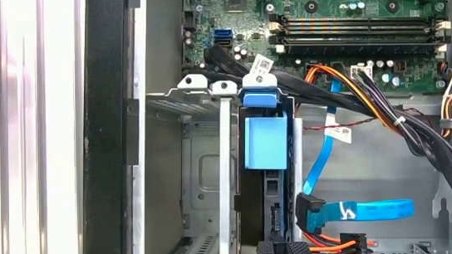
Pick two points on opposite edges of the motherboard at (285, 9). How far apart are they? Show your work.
Physical span: about 24.4 cm
Endpoints: (184, 9), (446, 11)
Span in pixels = sqrt((446 - 184)^2 + (11 - 9)^2) = 262 px
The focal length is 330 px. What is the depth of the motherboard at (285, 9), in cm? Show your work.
Distance = focal length * physical span / span in pixels = 330 * 24.4 / 262 = 30.7 cm
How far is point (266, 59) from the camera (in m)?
0.233
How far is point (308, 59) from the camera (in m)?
0.304
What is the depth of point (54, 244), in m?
0.332
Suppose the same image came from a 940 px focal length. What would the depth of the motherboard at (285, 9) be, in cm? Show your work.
Distance = focal length * physical span / span in pixels = 940 * 24.4 / 262 = 87.5 cm
